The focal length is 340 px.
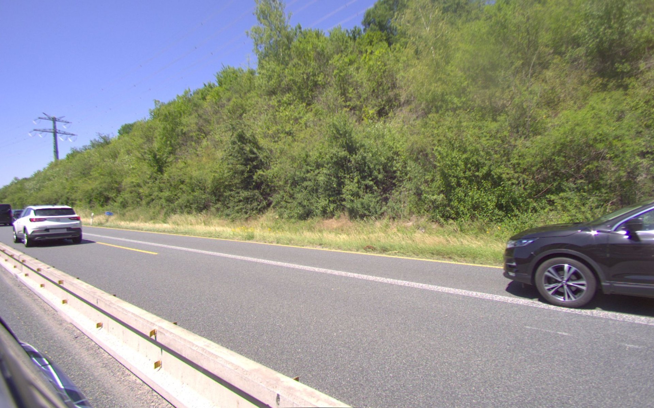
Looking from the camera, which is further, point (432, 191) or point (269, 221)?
point (269, 221)

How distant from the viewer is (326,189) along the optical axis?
16.1m

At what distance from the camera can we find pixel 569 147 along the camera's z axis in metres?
9.98

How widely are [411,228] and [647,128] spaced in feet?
23.7

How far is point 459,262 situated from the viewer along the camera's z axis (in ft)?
27.0

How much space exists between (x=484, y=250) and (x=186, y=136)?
32.6 meters

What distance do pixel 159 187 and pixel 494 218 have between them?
2559 cm

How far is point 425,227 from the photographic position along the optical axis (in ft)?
40.9

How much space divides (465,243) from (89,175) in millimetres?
53138

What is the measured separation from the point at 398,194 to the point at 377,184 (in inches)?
63.3

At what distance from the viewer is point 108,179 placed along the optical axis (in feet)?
116

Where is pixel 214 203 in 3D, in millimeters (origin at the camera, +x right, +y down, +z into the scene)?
(-7166, 24, 22585)

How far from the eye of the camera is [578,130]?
9811 mm

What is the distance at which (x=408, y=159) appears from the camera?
1516 cm

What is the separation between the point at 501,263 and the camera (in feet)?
27.0

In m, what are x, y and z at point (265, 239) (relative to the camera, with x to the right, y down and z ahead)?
(-2.37, 1.52, 14.26)

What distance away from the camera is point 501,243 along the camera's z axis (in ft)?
31.9

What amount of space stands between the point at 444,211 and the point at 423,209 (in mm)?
1089

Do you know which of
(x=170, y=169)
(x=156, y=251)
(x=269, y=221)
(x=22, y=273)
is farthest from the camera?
(x=170, y=169)

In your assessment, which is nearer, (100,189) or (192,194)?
(192,194)

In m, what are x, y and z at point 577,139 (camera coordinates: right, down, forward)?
(7.56, -1.81, 10.05)

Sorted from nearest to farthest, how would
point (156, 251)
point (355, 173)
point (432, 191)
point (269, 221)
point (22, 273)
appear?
point (22, 273) → point (156, 251) → point (432, 191) → point (355, 173) → point (269, 221)

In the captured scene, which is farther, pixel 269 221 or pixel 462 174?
pixel 269 221
